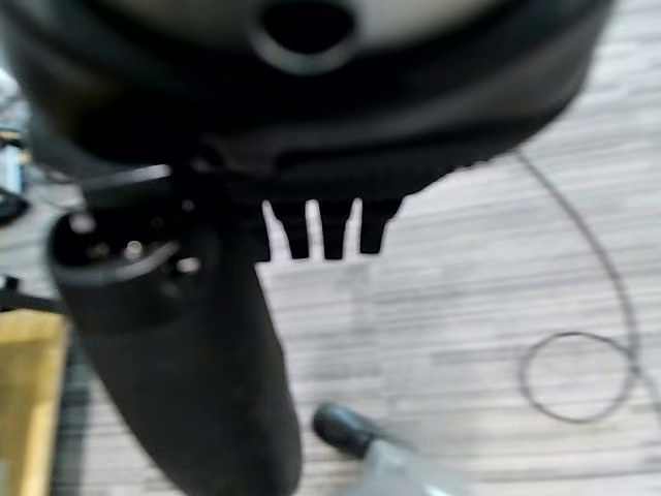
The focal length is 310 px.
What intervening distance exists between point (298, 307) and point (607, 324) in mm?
524

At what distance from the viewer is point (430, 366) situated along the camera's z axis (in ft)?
1.766

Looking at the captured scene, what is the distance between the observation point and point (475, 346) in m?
0.532

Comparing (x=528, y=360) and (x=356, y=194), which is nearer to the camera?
(x=356, y=194)

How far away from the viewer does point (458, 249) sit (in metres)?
0.584

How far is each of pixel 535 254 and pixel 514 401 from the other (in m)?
0.249

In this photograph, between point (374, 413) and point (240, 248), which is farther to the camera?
point (374, 413)

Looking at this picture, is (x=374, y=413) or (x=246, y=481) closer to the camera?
(x=246, y=481)

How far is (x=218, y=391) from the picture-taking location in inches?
2.45

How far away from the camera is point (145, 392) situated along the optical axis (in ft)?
0.193

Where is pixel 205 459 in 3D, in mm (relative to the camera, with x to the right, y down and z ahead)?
(-28, 45, 70)

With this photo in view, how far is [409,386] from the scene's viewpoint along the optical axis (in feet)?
1.762

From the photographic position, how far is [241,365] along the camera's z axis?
6.4 centimetres

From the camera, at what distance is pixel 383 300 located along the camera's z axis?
590 mm

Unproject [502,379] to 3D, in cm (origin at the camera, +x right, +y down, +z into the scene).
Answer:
(28.2, 19.8, 50.9)

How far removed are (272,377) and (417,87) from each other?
0.064 metres

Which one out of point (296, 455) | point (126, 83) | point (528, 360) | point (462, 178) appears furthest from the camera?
point (462, 178)

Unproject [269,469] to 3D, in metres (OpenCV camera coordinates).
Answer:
(-0.015, 0.053, 0.078)

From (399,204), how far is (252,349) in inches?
3.06

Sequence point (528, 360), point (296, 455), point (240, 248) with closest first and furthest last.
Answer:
point (240, 248), point (296, 455), point (528, 360)

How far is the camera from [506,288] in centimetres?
54.6

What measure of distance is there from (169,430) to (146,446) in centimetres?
1.1

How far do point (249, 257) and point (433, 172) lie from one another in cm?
4.2
